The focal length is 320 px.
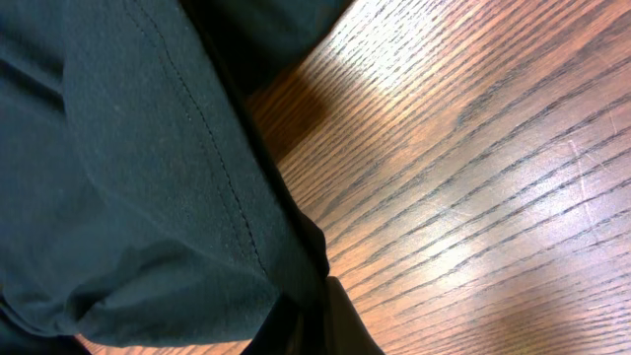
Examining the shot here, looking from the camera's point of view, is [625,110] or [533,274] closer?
[625,110]

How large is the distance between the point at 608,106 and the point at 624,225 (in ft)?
0.17

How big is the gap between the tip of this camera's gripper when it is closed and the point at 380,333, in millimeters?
133

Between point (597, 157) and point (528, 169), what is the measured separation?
2.4 cm

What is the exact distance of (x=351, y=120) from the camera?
0.15 metres

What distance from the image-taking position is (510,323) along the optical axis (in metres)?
0.17

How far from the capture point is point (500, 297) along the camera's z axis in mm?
165

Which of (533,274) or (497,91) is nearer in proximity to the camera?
(497,91)

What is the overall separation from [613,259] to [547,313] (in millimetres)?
41

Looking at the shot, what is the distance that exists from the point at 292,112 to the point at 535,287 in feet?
0.49

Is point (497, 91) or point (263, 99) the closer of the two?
point (497, 91)

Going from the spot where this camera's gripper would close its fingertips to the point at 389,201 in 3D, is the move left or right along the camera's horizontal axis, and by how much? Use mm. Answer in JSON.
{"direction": "right", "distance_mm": 39}

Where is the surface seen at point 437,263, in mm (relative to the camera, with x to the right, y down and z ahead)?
(66, 46, 168)

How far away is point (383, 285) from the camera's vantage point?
0.18m

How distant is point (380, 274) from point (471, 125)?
0.10m

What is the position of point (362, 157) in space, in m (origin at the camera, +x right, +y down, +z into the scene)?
(0.024, -0.009, 0.157)

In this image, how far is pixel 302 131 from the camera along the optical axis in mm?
162

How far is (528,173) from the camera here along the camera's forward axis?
0.448 feet

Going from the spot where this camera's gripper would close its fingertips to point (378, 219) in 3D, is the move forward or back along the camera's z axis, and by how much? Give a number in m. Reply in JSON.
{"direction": "forward", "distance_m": 0.074}

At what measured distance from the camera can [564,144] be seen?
128 mm

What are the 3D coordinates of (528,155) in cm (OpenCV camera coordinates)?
(9.1, -0.9, 13.4)

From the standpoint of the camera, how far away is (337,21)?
0.14m

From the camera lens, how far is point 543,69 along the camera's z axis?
120mm

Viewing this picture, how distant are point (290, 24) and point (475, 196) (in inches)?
4.52

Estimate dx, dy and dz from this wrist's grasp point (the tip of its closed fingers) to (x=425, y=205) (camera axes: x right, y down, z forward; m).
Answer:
(0.056, -0.020, 0.062)
